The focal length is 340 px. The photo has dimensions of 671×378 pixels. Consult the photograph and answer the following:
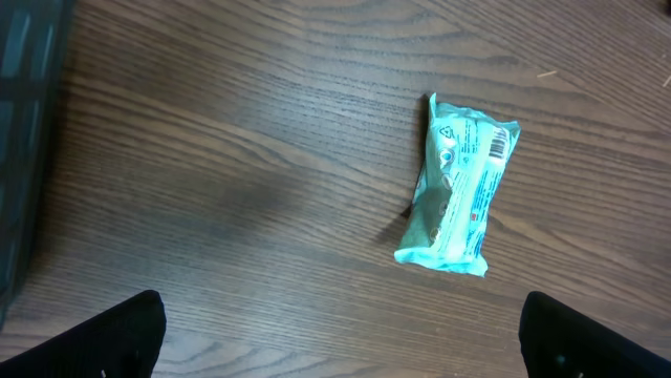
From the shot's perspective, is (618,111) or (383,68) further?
(618,111)

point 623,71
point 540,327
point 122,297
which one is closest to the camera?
point 540,327

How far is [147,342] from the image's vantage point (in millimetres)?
86

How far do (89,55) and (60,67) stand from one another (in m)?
0.017

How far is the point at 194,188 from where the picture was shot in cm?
23.2

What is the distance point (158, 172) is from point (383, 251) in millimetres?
175

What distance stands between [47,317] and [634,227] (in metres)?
0.508

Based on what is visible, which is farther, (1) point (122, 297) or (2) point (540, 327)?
(1) point (122, 297)

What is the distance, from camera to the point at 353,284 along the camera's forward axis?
27.6cm

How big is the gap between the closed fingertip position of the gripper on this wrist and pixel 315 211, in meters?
0.162

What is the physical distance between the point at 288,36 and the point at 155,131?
107 millimetres

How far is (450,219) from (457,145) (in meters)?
0.053

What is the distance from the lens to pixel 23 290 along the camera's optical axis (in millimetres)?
222

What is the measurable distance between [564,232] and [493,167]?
136 millimetres

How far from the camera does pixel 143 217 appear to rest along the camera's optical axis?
228 mm

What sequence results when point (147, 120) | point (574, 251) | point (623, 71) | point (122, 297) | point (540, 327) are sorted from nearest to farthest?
point (540, 327)
point (147, 120)
point (122, 297)
point (623, 71)
point (574, 251)

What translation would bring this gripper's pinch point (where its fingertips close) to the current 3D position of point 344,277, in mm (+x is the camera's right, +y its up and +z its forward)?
(7, -36, 178)

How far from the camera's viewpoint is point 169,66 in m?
0.212

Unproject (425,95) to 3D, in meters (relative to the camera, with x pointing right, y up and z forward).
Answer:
(0.066, 0.071, 0.255)

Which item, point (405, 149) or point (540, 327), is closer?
point (540, 327)

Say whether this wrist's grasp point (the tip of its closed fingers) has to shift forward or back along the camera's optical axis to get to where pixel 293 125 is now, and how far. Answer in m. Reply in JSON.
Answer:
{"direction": "forward", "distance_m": 0.142}

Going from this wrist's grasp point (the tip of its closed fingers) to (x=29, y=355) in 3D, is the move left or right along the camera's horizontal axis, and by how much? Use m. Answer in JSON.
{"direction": "left", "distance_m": 0.055}

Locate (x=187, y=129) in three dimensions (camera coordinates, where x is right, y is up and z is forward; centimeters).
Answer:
(-9.8, 4.0, 22.3)

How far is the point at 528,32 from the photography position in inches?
10.37

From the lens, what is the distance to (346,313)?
281mm

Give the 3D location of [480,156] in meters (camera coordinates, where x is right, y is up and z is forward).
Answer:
(0.102, 0.024, 0.241)

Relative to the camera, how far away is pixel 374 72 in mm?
243
